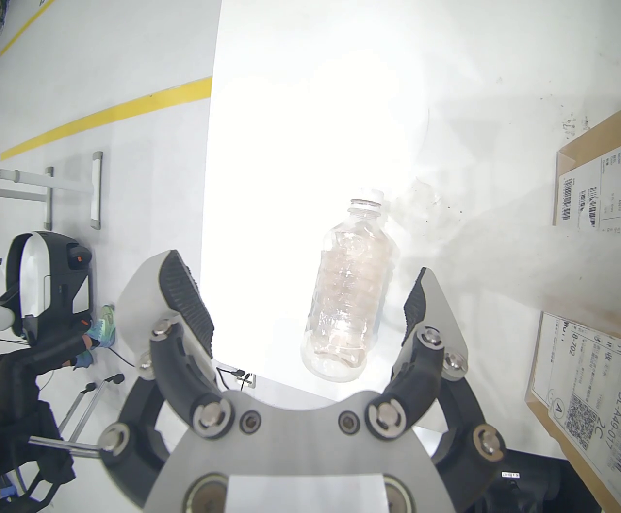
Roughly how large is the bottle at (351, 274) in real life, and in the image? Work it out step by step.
Physical size ≈ 18.0 cm
Edge pixels: (329, 379), (369, 189)
Size in pixels = √((369 - 329)² + (379 - 189)²) = 194 px
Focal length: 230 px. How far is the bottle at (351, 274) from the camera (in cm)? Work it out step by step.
Depth = focal length × physical size / size in pixels = 230 × 18.0 / 194 = 21.3 cm
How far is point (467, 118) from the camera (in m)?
0.21
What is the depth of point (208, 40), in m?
1.07
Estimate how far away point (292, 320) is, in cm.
29.1
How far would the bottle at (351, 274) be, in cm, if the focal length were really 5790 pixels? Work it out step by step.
Depth = focal length × physical size / size in pixels = 5790 × 18.0 / 194 = 537.2 cm
